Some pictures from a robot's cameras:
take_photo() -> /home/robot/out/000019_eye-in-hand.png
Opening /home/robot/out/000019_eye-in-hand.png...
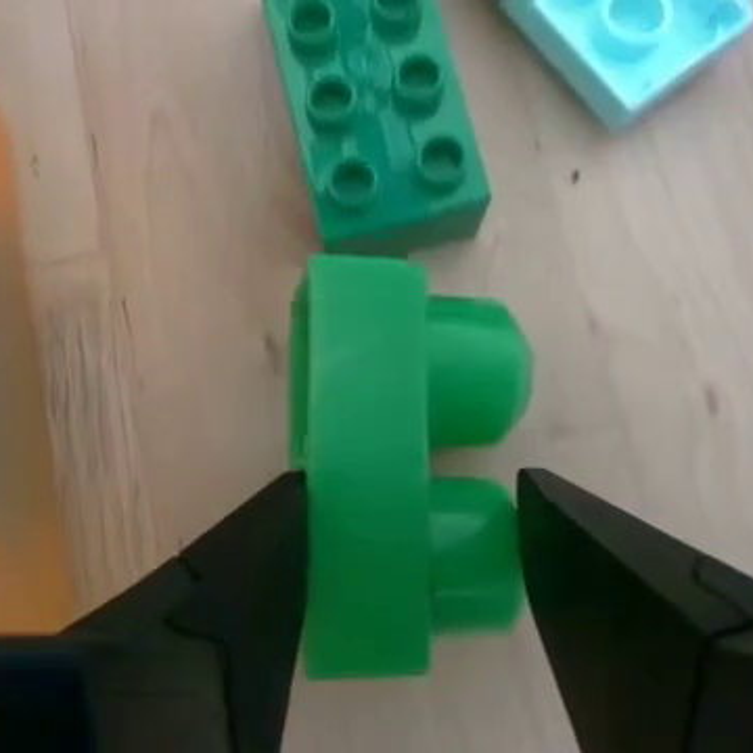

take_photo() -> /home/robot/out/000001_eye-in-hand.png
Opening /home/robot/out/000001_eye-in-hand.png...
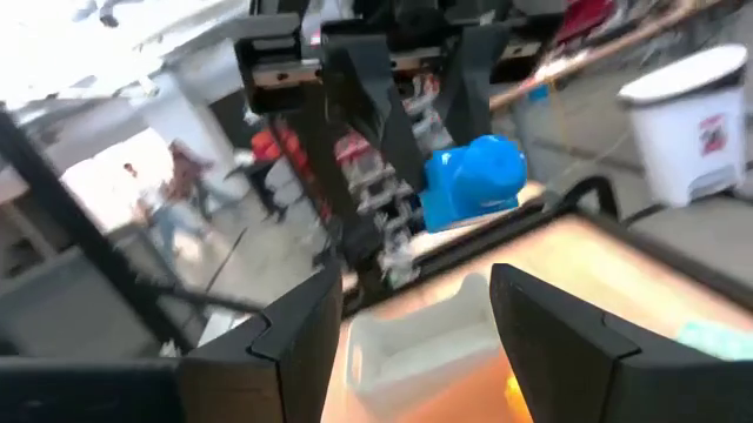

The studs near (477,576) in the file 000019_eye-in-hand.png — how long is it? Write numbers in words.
two centimetres
